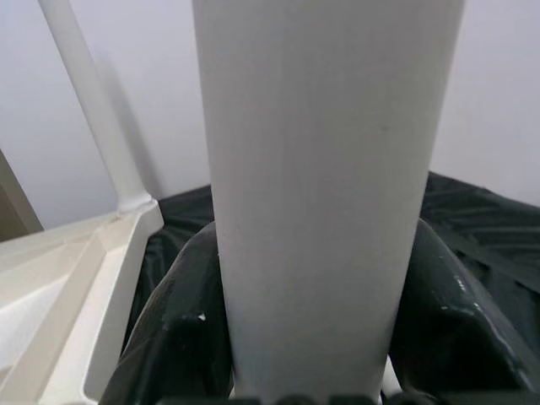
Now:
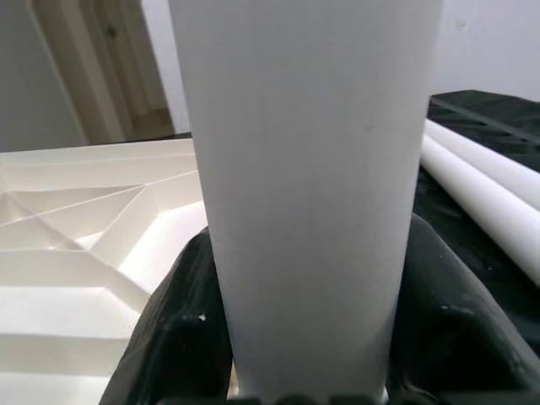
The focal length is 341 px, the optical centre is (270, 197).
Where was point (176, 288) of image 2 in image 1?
on the gripper
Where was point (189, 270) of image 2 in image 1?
on the gripper
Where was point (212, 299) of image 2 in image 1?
on the gripper
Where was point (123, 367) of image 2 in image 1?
on the gripper
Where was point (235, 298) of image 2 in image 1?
moved
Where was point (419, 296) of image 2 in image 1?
on the gripper
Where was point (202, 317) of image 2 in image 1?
on the gripper
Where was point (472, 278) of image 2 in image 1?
on the gripper
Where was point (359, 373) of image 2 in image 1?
on the gripper
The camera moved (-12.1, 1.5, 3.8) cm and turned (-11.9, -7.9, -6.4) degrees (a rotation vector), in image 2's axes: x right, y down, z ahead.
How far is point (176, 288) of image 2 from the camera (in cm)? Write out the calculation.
Match in image 1: it moves with the camera, so can't triangulate
Depth by eye ≈ 6.1 cm
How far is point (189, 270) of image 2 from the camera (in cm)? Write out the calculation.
Match in image 1: it moves with the camera, so can't triangulate
Depth by eye ≈ 6.4 cm
